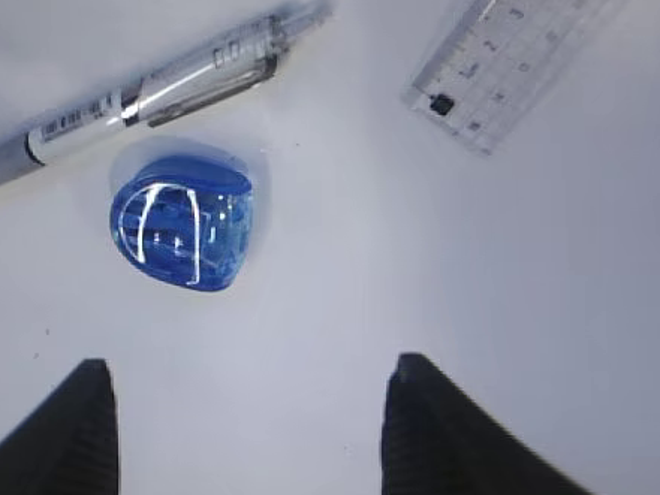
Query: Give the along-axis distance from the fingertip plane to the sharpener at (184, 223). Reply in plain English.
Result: The forward distance from the fingertips along the gripper's axis to the sharpener at (184, 223) is 9.3 cm.
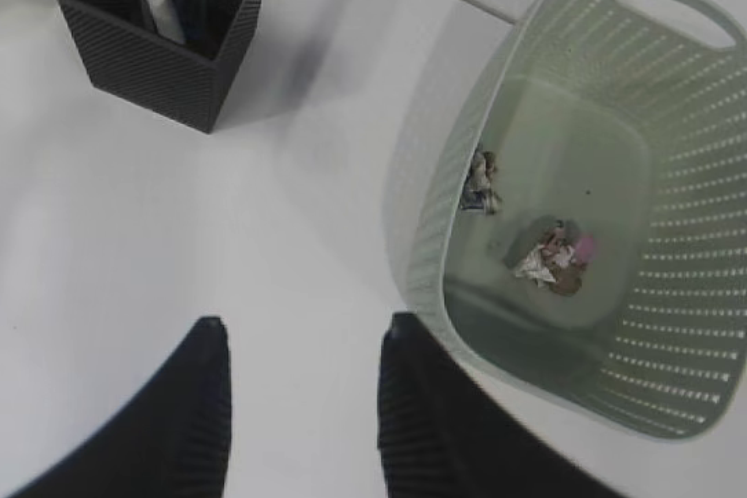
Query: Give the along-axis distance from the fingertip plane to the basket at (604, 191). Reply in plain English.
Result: The forward distance from the fingertips along the gripper's axis to the basket at (604, 191) is 27.1 cm.
